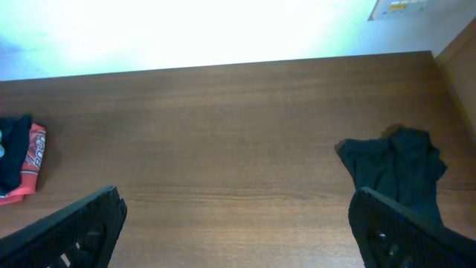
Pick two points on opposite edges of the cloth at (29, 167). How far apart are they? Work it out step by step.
Actual span ≈ 19.6 cm
Edges: (14, 201), (45, 131)
Span in the image = √((45 − 14)² + (201 − 131)²) = 77 px
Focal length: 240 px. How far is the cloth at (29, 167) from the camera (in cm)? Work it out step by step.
Distance = focal length × actual span / span in the image = 240 × 19.6 / 77 = 61.1 cm
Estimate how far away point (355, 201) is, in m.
0.094
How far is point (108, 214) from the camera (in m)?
0.087
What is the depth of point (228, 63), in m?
0.751
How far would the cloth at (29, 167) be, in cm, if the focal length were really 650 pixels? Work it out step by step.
Distance = focal length × actual span / span in the image = 650 × 19.6 / 77 = 165.5 cm
